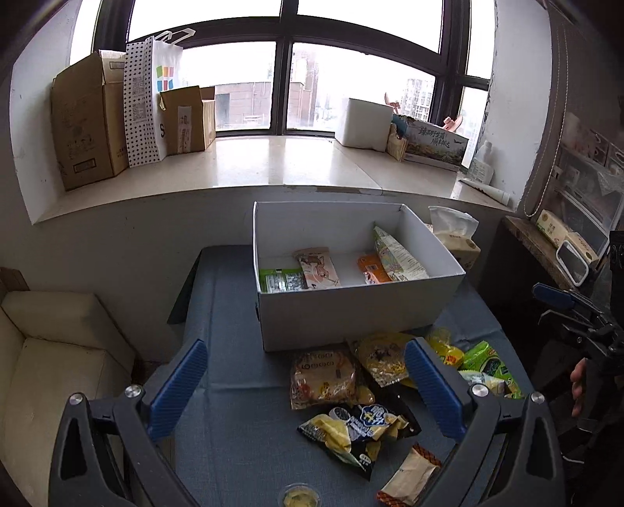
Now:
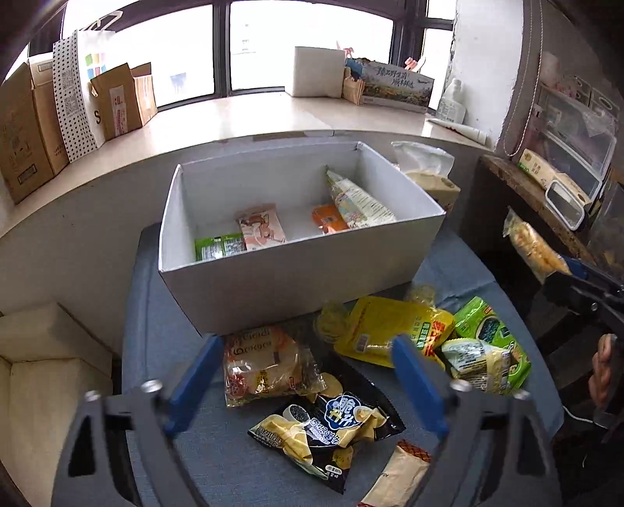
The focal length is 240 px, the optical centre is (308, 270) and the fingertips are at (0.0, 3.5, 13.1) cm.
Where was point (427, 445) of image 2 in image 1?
[435, 450]
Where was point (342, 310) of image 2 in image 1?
[377, 342]
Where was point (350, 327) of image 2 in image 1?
[382, 355]
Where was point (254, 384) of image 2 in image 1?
[317, 392]
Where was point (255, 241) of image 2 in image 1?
[313, 278]
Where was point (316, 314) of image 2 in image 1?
[355, 342]
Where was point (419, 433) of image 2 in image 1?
[430, 439]
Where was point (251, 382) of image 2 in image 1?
[315, 391]
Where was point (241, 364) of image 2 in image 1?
[308, 376]
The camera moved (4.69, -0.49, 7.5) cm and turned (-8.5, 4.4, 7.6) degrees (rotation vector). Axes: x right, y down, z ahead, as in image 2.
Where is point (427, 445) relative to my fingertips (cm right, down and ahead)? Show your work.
In image 1: (435, 450)
Lens distortion: too large to triangulate
Depth by eye ≈ 17.6 cm
Right of the camera ≈ 12.4 cm
Down from the camera ≈ 18.3 cm
From the fingertips = (right, down, depth) − fingertips = (12.4, 18.3, 17.6) − (0.0, 3.5, 13.1) = (12.4, 14.8, 4.5) cm
If I closed now, would that point be between the fingertips? no
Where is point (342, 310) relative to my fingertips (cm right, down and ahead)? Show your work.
In image 1: (377, 342)
Lens distortion: too large to triangulate
Depth by eye ≈ 27.7 cm
Right of the camera ≈ 4.1 cm
Down from the camera ≈ 4.7 cm
From the fingertips = (right, down, depth) − fingertips = (4.1, 4.7, 27.7) − (0.0, 3.5, 13.1) = (4.1, 1.2, 14.6) cm
If I closed now, would that point be between the fingertips? no
